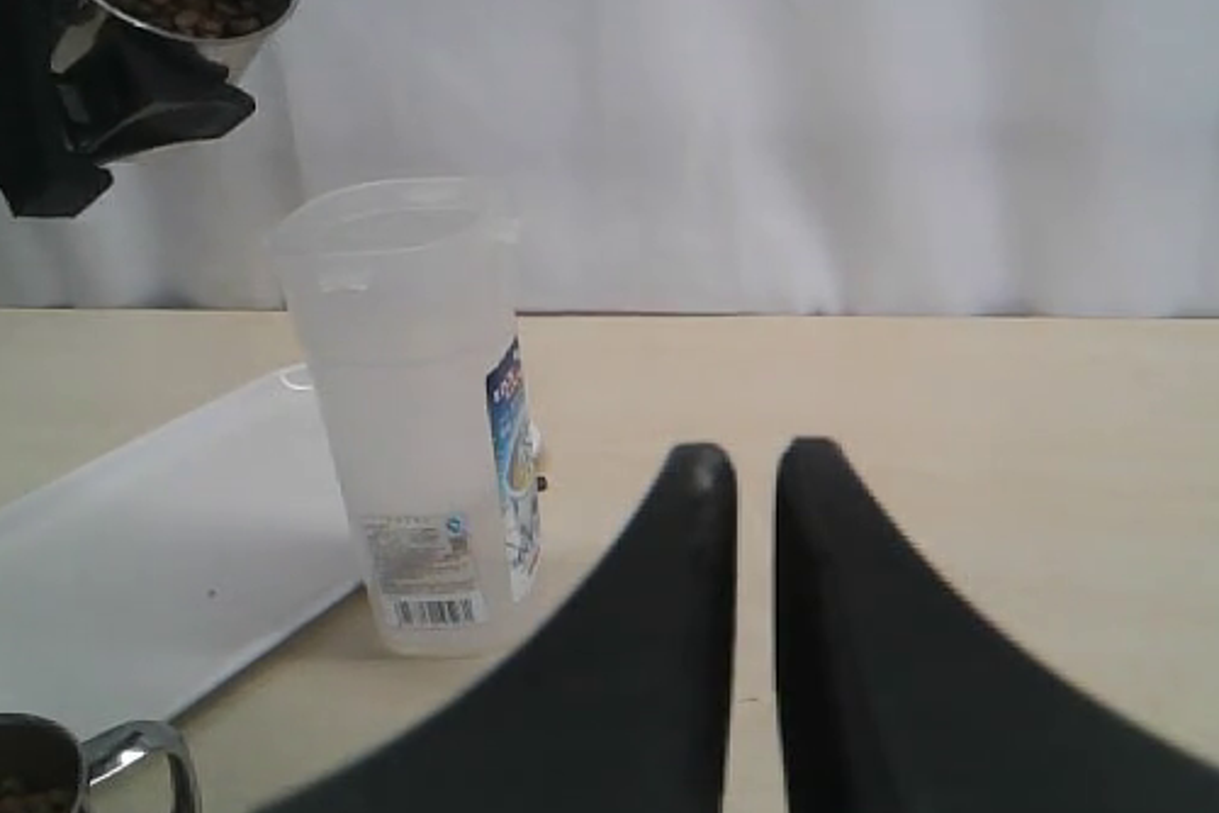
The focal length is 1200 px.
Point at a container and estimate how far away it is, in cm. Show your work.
Pixel: (414, 412)
Edge pixels: (386, 180), (450, 653)
Apparent size = √((450 - 386)² + (653 - 180)²) = 477 px
Actual size ≈ 17.6 cm
Distance = focal length × actual size / apparent size = 1200 × 17.6 / 477 = 44.3 cm
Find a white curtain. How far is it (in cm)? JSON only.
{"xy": [913, 10], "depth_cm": 64.2}
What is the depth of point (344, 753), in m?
0.415
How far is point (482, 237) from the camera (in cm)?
39.0
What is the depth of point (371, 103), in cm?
71.5
